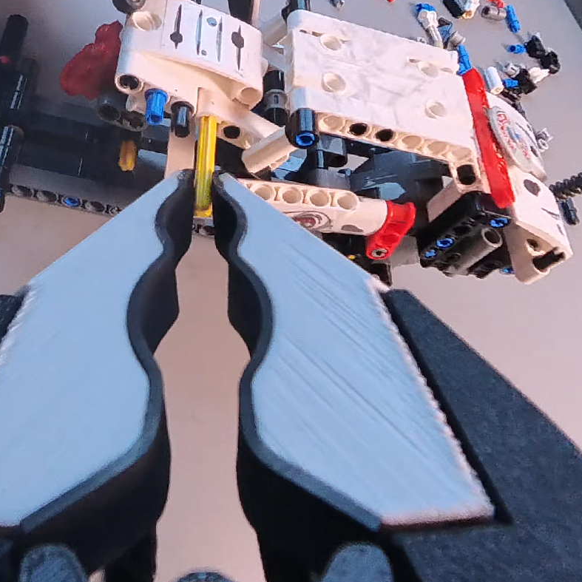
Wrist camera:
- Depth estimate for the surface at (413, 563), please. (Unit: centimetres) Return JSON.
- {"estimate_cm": 6.5}
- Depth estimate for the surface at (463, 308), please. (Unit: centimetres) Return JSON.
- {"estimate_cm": 28.1}
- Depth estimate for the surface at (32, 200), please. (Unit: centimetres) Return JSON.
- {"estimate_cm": 18.9}
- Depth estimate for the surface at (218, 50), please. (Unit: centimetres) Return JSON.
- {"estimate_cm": 15.5}
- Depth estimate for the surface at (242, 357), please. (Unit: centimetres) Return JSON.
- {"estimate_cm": 21.0}
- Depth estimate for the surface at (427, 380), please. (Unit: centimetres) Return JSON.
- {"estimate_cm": 8.5}
